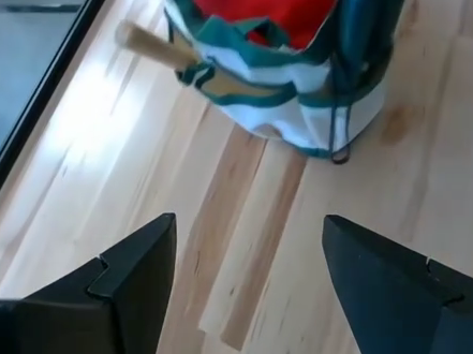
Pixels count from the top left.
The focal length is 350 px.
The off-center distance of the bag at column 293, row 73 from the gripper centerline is 3.8 cm right.
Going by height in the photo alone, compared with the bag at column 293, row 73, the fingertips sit lower.
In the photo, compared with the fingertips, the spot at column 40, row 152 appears higher.
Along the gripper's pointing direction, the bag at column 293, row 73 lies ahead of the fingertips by 12.8 cm.
